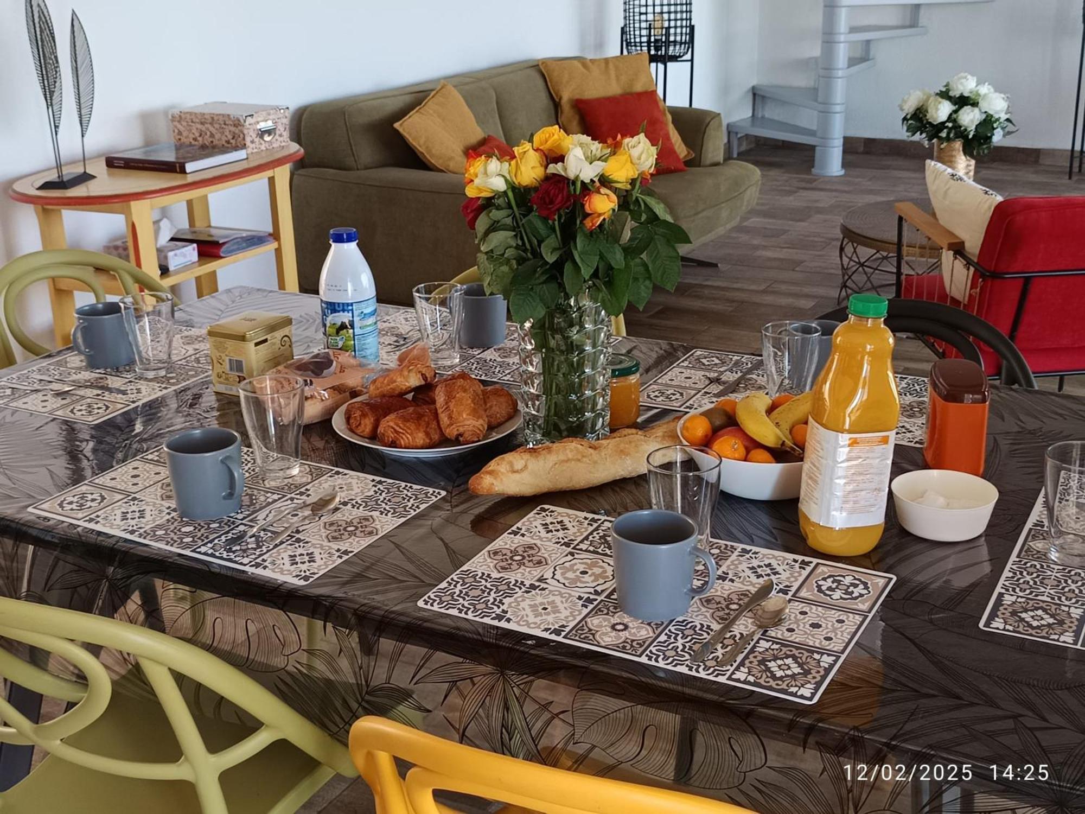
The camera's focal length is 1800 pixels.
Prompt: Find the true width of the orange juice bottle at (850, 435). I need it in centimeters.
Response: approx. 8.9 centimeters

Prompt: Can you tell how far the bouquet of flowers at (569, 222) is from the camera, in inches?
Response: approx. 83.0 inches

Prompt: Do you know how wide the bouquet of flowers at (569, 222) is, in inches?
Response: approx. 10.3 inches

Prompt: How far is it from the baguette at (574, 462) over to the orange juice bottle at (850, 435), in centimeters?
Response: approx. 36.2 centimeters

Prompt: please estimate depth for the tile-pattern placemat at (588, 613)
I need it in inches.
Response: approx. 74.1 inches

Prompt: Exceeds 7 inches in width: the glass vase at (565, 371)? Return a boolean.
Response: false

